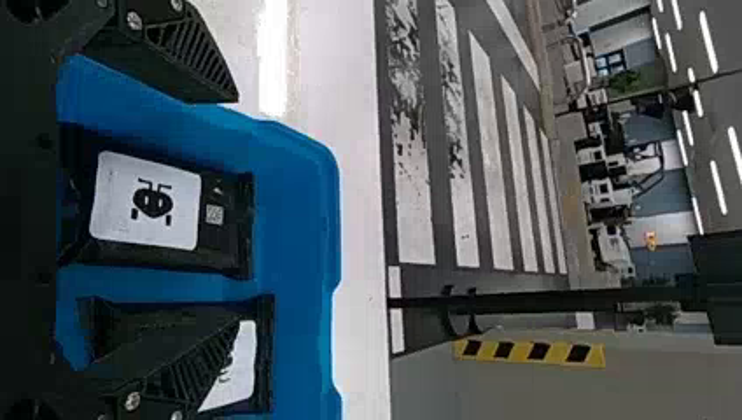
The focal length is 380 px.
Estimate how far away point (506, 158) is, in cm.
391.6
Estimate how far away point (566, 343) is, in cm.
197.3
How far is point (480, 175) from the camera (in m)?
3.207
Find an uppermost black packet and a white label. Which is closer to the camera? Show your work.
Uppermost black packet: at (219, 254), depth ≈ 28.0 cm
White label: at (147, 193), depth ≈ 24.1 cm
Compare the depths: 24.1 < 28.0
Closer: white label
